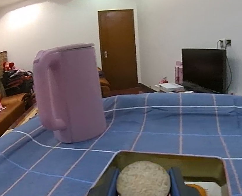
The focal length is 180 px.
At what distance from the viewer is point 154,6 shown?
313.1 centimetres

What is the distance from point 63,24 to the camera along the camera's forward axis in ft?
12.980

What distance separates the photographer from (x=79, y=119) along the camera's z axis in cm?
38.5

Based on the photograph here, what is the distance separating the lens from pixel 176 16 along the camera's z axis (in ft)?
7.951

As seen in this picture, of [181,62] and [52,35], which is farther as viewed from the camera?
[52,35]

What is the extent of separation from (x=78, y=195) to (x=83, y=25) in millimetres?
4393

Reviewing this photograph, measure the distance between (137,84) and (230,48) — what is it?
3282 mm

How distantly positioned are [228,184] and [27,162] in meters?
0.350

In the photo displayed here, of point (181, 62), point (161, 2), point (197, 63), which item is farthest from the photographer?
point (161, 2)

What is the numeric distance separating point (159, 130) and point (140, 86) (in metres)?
4.217

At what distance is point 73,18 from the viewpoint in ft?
13.062

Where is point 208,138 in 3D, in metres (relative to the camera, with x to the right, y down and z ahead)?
(0.183, 0.082, 0.336)

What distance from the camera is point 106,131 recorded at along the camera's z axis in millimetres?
425

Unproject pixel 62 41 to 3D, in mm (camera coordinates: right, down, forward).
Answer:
(-1427, -1397, 4029)

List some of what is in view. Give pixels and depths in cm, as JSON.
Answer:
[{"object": "open tin", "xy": [172, 158], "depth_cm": 22.2}, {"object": "lilac kettle", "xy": [69, 94], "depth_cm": 36.9}]

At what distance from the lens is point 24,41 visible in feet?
12.508

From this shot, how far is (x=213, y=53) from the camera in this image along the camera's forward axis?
5.077 feet

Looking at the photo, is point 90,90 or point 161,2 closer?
point 90,90
